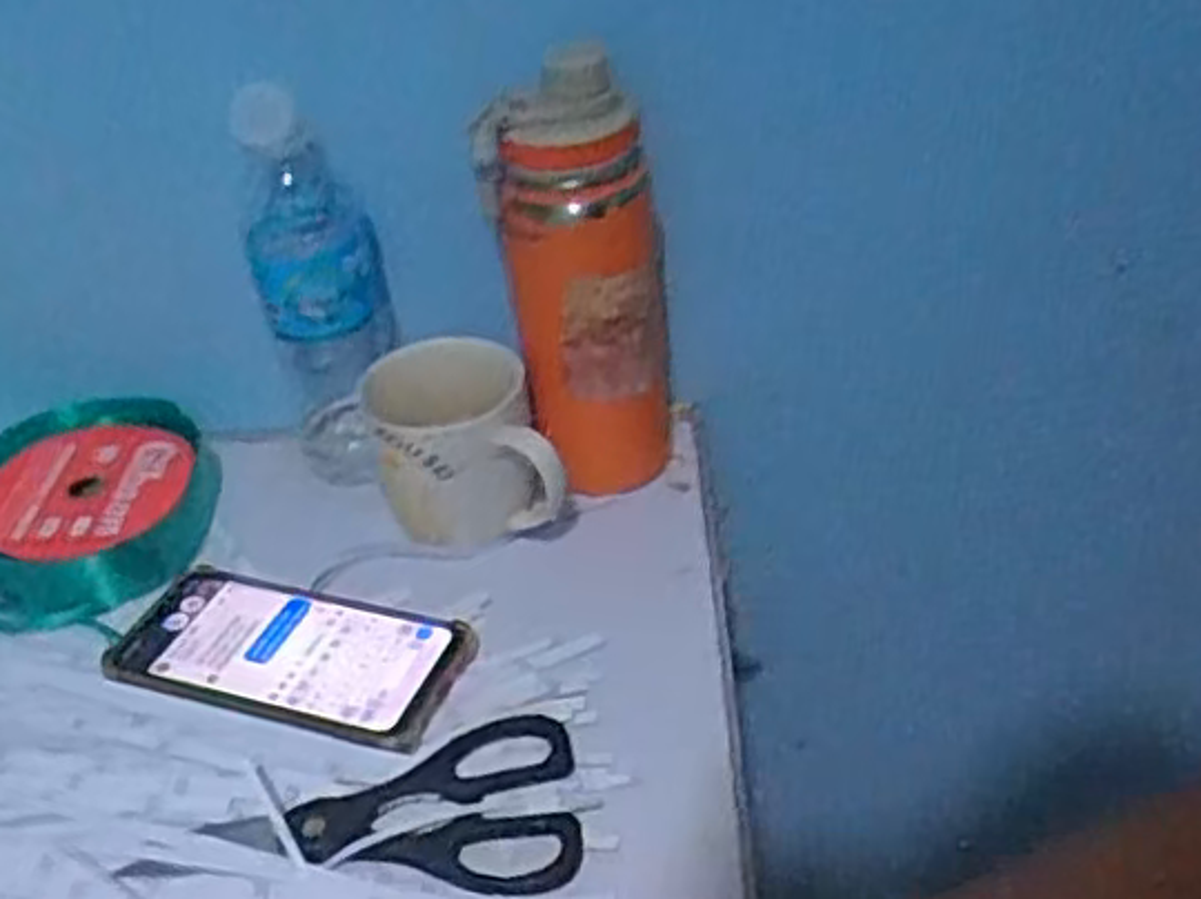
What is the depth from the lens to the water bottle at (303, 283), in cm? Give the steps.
Edges: (270, 82), (369, 479)
True size across the line of sight ≈ 21.6 cm
Apparent size = √((369 - 270)² + (479 - 82)²) = 409 px
Focal length ≈ 1280 px
Depth = focal length × true size / apparent size = 1280 × 21.6 / 409 = 67.6 cm
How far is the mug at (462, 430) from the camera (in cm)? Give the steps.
Edges: (426, 338), (493, 542)
True size across the line of sight ≈ 11.2 cm
Apparent size = √((493 - 426)² + (542 - 338)²) = 215 px
Depth = focal length × true size / apparent size = 1280 × 11.2 / 215 = 66.7 cm
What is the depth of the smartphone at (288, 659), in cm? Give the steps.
Edges: (130, 627), (448, 692)
True size across the line of sight ≈ 15.6 cm
Apparent size = √((448 - 130)² + (692 - 627)²) = 325 px
Depth = focal length × true size / apparent size = 1280 × 15.6 / 325 = 61.4 cm
